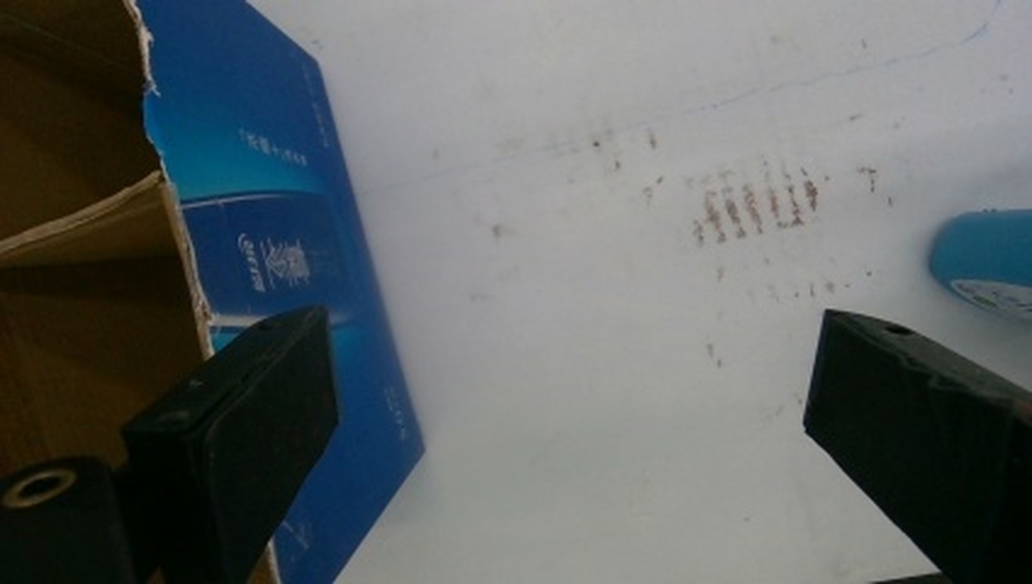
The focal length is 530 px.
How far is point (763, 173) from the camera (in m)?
0.30
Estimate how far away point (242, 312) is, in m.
0.18
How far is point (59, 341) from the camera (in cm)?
21.2
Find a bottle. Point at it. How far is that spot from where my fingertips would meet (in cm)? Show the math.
Where the fingertips would meet: at (561, 327), depth ≈ 11.4 cm
Bottle: at (986, 256), depth ≈ 25.7 cm
Ahead = object depth - fingertip depth = 25.7 - 11.4 = 14.3 cm
Right of the fingertips ≈ 22.1 cm
Down from the fingertips ≈ -2.5 cm
Total distance = √(ahead² + right² + down²) = √(14.3² + 22.1² + (-2.5)²) = 26.4 cm
